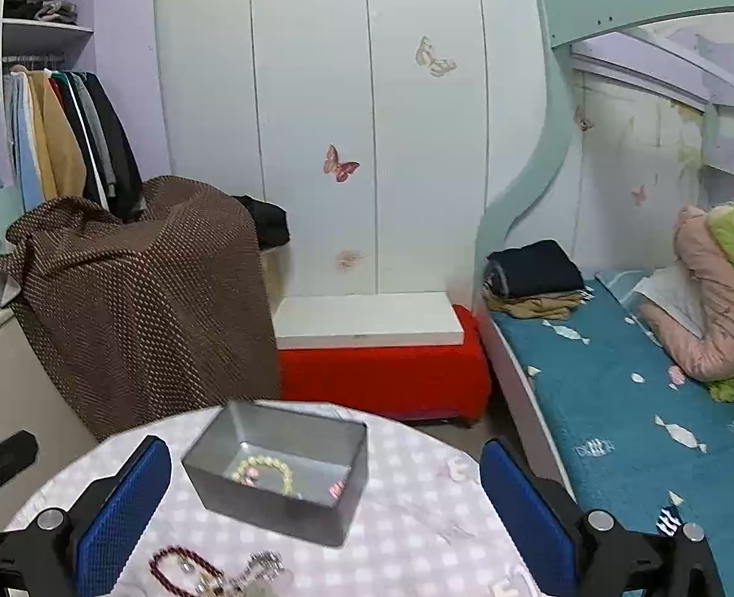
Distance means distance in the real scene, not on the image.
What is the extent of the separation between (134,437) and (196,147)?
115.6 cm

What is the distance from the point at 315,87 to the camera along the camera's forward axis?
115.6cm

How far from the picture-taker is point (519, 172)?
126.7 centimetres

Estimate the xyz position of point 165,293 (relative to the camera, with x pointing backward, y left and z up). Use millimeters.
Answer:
(-654, 377, 15)

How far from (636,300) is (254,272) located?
1.30m

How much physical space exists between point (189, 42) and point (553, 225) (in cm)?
149.4

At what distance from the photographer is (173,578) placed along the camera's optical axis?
0.748ft

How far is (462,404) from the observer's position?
126.3 centimetres

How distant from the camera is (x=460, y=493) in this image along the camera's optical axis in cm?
32.0

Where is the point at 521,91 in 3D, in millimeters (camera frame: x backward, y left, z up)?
(-1140, -560, 736)

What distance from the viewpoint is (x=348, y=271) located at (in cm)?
144.3

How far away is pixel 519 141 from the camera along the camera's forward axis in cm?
122.0

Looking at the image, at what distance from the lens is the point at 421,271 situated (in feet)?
4.73

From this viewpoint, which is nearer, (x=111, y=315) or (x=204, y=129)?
(x=111, y=315)

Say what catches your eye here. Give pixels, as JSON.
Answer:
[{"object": "pale bead bracelet", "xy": [262, 473]}, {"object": "bed", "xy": [654, 425]}, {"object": "dark red bead bracelet", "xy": [175, 574]}]

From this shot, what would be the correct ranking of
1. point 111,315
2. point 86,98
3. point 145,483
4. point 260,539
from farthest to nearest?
point 86,98, point 111,315, point 260,539, point 145,483

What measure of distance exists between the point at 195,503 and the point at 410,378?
0.96m

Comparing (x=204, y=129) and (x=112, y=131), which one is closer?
(x=112, y=131)
